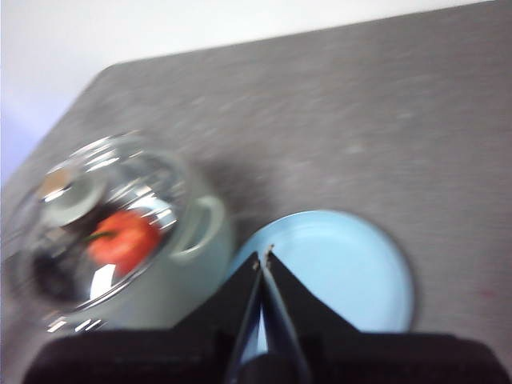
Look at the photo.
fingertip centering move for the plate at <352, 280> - right: 3.9 inches, then down: 6.4 inches
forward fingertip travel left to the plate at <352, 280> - 8.6 inches
